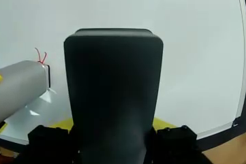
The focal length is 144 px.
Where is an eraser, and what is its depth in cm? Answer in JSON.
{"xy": [112, 83], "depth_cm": 7.4}
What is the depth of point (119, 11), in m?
0.180
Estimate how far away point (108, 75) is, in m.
0.073
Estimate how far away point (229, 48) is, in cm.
17.2
